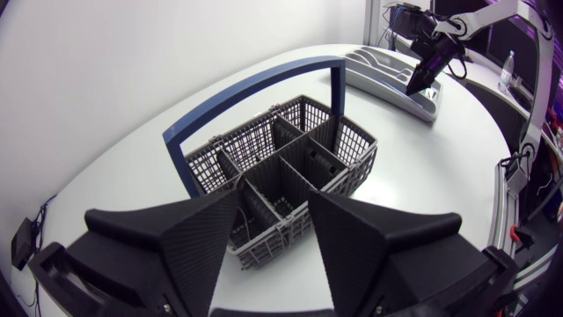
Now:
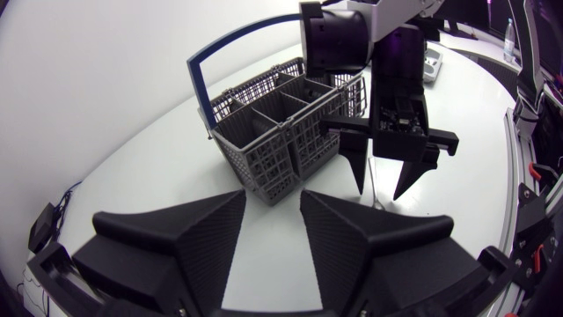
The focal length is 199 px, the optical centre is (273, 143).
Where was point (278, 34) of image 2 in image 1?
[271, 38]
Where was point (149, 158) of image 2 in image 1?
[125, 184]
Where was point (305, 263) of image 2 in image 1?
out of view
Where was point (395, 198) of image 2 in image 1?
hidden
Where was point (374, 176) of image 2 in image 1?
hidden
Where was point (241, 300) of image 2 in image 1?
out of view
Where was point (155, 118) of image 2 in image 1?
[130, 127]
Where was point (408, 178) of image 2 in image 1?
hidden
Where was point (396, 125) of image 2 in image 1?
hidden
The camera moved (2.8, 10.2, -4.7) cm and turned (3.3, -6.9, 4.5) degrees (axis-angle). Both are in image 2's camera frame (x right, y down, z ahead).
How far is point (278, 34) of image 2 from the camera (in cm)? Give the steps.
Same point in image 1: (271, 38)
Lens distortion: too large to triangulate
Depth by eye ≈ 79.1 cm
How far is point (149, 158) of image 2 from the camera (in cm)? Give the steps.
Same point in image 1: (125, 184)
Lens distortion: too large to triangulate
Depth by eye ≈ 44.1 cm
